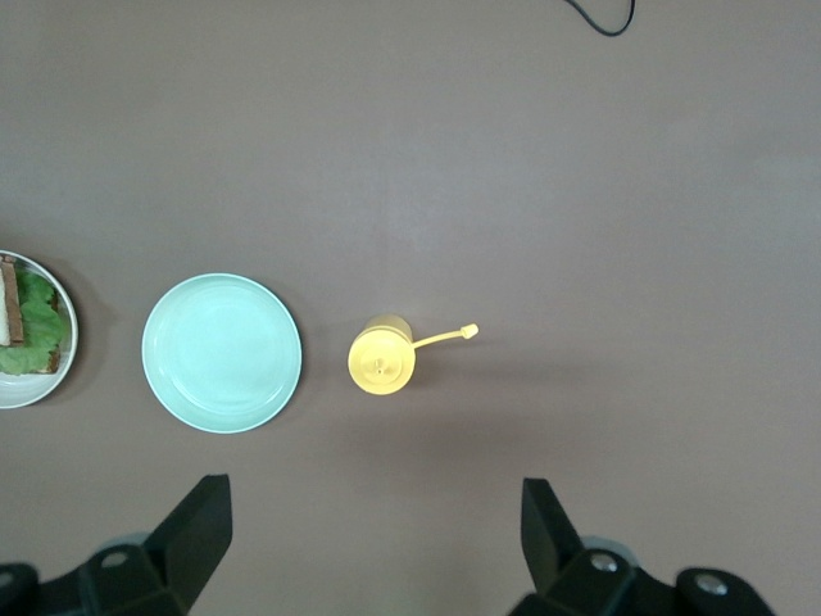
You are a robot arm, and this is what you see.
Express the location of the sandwich relative to the camera as a 3D vector in mm, with the axes being x right, y up, z backward.
(-471, -22, -608)
